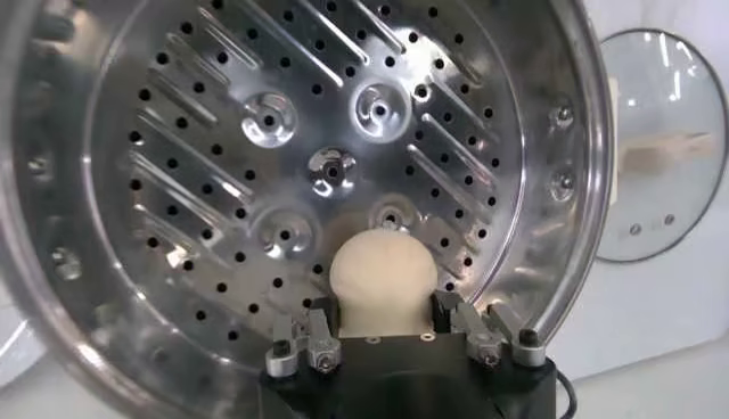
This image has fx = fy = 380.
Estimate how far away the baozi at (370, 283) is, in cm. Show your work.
Physical span: about 6.6 cm
Endpoints: (331, 286), (436, 278)
Apparent span = sqrt((436 - 331)^2 + (286 - 278)^2) = 105 px
Distance from the camera = focal length * physical span / apparent span = 380 * 6.6 / 105 = 23.9 cm
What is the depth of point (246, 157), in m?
0.23
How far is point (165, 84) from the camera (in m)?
0.21
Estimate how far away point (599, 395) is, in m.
0.43
